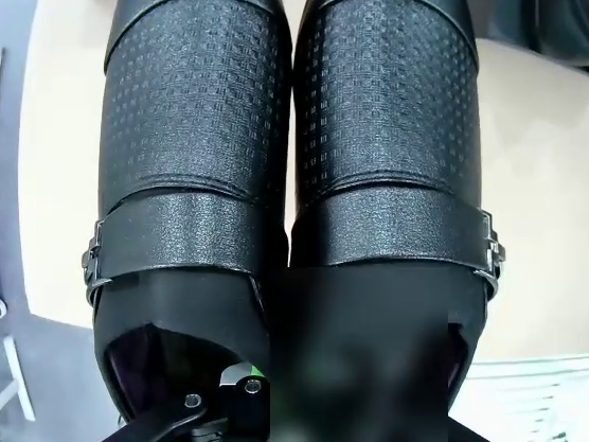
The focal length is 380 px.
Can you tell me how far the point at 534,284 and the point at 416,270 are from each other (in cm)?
40.5

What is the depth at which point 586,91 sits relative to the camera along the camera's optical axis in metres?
0.36

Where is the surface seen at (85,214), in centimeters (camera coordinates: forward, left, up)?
(38.4, 23.2, 0.9)

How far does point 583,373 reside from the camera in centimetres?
58.5

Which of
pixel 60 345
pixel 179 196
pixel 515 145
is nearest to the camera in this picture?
pixel 179 196

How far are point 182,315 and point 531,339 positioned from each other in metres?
0.48

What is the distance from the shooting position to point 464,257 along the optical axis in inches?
4.25

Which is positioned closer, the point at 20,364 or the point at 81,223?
the point at 81,223

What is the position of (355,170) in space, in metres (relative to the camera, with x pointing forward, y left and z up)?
(0.116, -0.019, 0.016)

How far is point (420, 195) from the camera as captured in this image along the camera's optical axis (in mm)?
110

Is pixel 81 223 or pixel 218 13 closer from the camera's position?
pixel 218 13

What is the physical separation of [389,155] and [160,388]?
0.10m

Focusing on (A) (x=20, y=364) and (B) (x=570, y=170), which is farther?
(A) (x=20, y=364)

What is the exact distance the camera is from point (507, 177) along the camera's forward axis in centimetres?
38.3

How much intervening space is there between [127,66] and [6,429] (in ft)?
7.81

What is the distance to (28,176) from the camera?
375mm

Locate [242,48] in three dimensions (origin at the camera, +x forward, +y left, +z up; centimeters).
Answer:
(12.1, 1.8, 5.9)

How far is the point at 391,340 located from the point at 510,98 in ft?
1.27

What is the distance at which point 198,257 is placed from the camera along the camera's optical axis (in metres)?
0.10

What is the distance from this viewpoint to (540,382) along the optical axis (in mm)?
585

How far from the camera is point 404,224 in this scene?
0.11 meters

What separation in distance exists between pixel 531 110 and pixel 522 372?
0.48m

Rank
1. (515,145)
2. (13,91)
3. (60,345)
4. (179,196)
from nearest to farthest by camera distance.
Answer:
1. (179,196)
2. (515,145)
3. (13,91)
4. (60,345)
